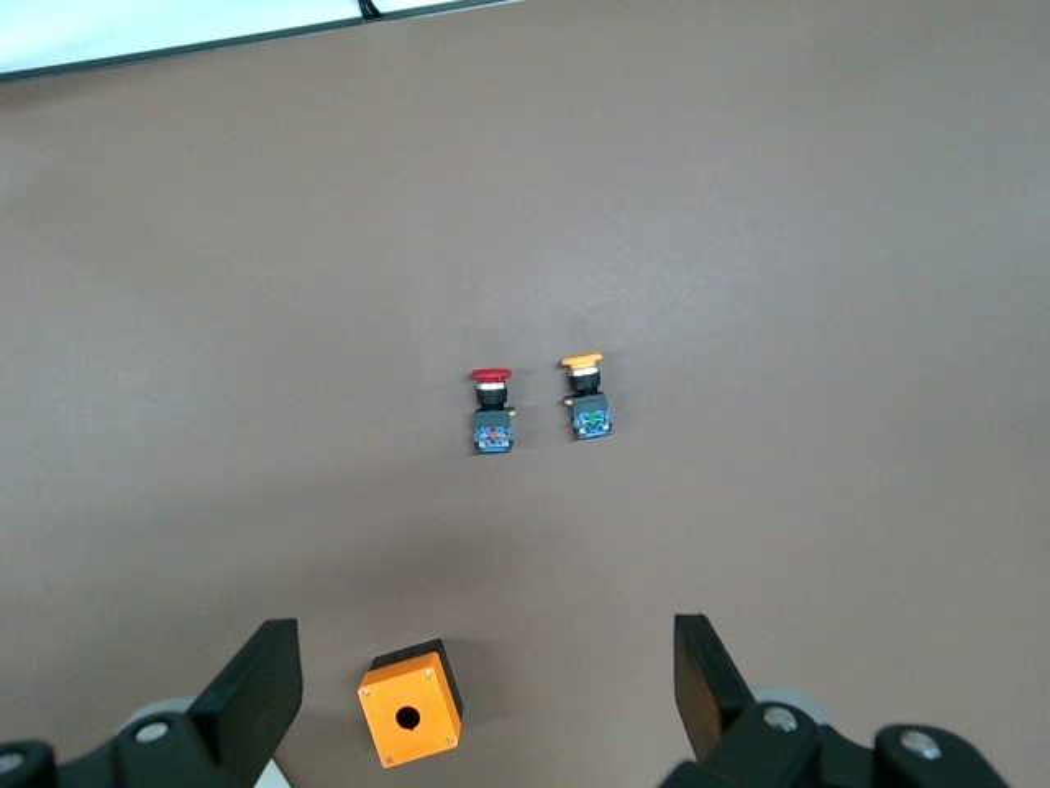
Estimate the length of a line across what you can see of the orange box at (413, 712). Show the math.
Real size ≈ 9.7 cm
Edges: (394, 652), (427, 755)
Apparent size = √((427 − 394)² + (755 − 652)²) = 108 px
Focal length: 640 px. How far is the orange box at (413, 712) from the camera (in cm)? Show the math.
Depth = focal length × real size ÷ apparent size = 640 × 9.7 ÷ 108 = 57.5 cm
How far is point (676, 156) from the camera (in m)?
0.608
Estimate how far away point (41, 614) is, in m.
0.617
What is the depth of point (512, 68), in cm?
60.2
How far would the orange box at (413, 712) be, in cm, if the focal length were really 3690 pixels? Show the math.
Depth = focal length × real size ÷ apparent size = 3690 × 9.7 ÷ 108 = 331.4 cm
